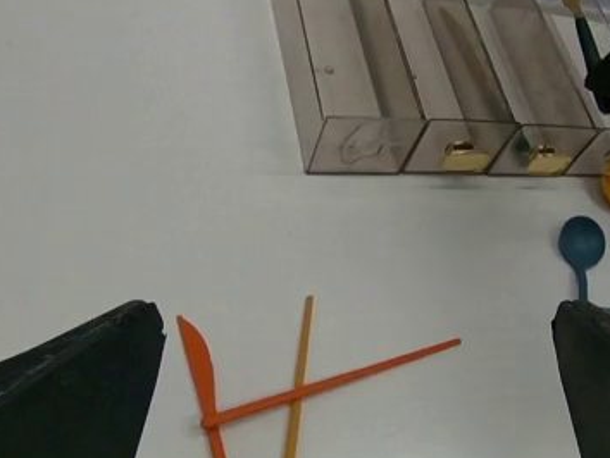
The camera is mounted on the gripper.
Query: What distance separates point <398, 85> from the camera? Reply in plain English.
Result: The distance from the camera to point <398, 85> is 54.2 cm.
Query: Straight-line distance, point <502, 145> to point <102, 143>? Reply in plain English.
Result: Measured point to point, point <502, 145> and point <102, 143> are 30.0 cm apart.
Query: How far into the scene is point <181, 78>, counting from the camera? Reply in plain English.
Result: From the viewpoint of this photo, point <181, 78> is 54.4 cm away.
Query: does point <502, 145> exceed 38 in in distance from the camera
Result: no
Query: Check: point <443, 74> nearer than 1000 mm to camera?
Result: yes
